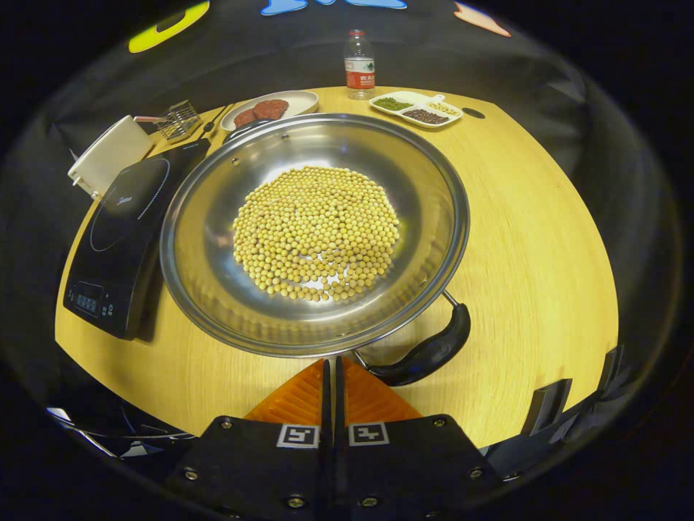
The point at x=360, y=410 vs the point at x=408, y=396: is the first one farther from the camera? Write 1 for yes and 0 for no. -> 0
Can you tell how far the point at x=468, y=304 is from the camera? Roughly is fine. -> 194 mm.
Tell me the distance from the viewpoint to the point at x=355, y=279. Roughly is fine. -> 196 mm.
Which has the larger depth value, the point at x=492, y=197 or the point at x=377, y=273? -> The point at x=492, y=197.
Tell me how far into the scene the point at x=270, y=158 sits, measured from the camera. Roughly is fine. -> 238 mm.
